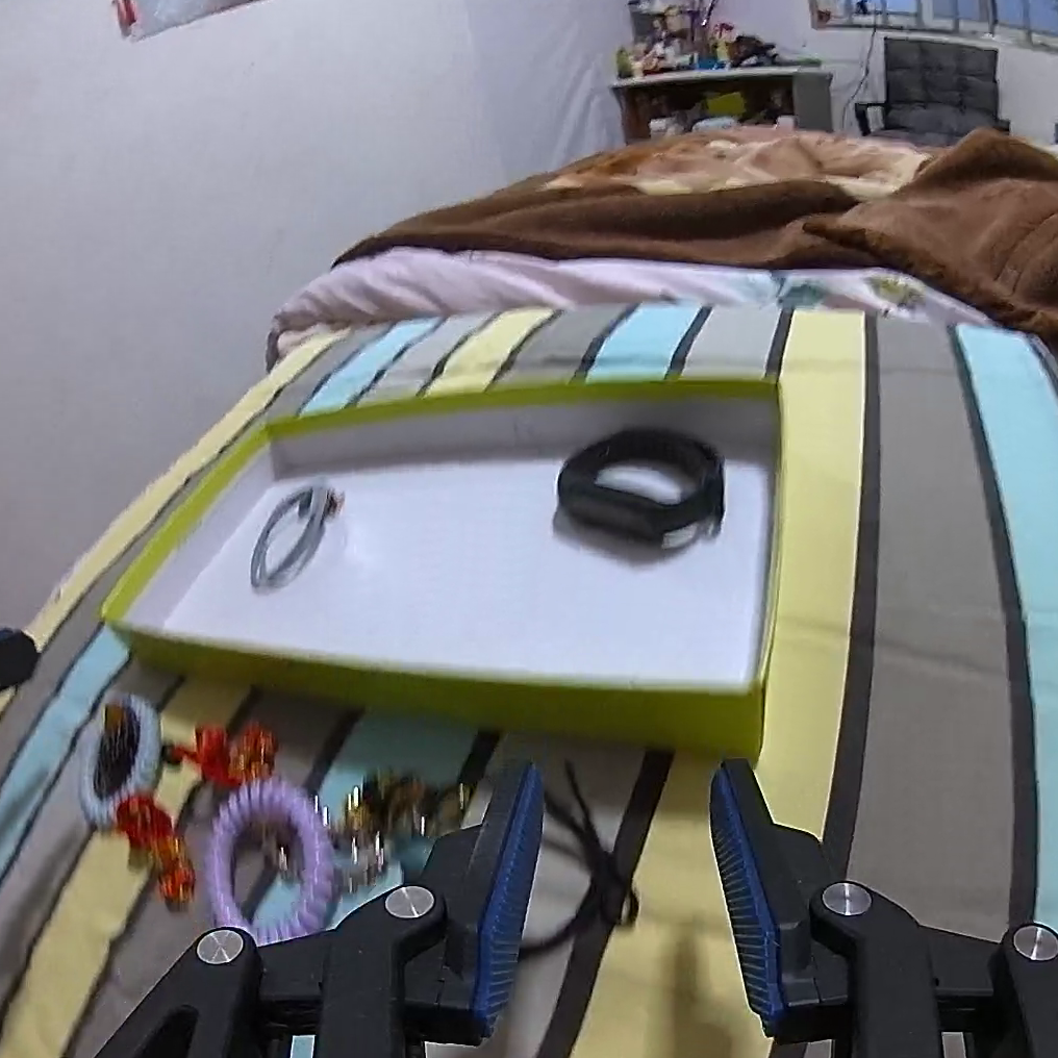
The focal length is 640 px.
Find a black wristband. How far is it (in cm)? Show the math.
Location: (611, 509)
Opposite edges: (557, 486), (723, 486)
Span in the image = 723 - 557 = 166 px
Physical span ≈ 6.1 cm
Distance = focal length * physical span / span in the image = 640 * 6.1 / 166 = 23.5 cm
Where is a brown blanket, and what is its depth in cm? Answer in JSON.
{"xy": [1056, 251], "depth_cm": 38.6}
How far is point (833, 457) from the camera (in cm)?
25.0
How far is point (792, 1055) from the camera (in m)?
0.113
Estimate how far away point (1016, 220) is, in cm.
43.2
